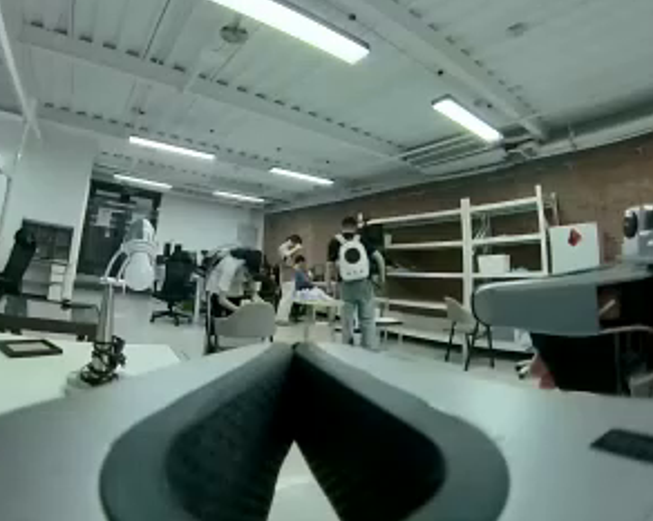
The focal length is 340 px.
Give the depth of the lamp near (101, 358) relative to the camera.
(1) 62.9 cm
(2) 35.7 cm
1
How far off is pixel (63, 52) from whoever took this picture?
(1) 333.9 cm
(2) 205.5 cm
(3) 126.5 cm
2
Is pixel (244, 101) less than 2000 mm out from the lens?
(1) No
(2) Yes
1
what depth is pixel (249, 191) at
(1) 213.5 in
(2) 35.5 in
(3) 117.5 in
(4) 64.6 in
1
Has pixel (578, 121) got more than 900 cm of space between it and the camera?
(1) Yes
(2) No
2
